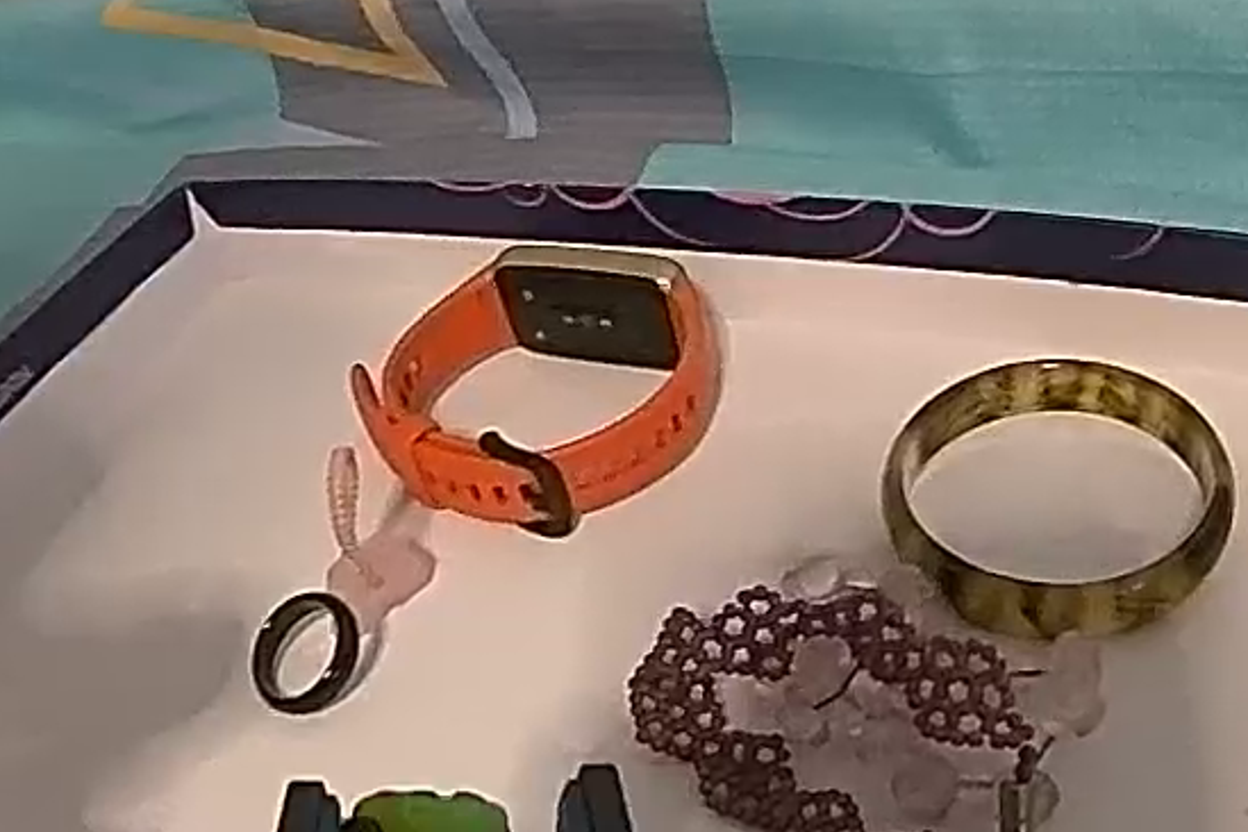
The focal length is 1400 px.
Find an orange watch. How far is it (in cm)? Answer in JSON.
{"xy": [576, 308], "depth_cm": 28.5}
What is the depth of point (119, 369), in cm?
33.1
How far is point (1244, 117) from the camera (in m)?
0.283
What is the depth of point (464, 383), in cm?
30.0
